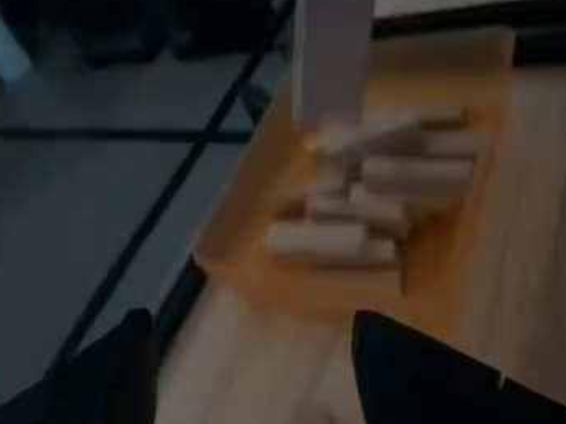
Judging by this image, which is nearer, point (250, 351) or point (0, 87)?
point (250, 351)

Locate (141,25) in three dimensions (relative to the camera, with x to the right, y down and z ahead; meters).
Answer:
(-0.695, -0.909, 2.565)

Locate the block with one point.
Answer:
(330, 48)

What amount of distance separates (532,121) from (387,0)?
0.857 ft

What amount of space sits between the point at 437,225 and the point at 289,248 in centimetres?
11.0

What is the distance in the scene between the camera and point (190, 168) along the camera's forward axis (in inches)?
77.19

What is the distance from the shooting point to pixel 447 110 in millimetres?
474

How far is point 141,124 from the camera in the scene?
2282 millimetres

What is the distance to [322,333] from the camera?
0.39 meters

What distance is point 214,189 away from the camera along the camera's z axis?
1830 mm

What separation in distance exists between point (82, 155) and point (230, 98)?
2.385ft

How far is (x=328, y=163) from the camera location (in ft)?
1.49

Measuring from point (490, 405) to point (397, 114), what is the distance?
0.38m

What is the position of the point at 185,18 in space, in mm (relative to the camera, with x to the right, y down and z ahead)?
(-435, -848, 2339)

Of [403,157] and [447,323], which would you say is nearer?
[447,323]

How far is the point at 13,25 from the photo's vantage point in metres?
3.18

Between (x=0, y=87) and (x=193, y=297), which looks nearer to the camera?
(x=193, y=297)

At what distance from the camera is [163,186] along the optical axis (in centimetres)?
194.8
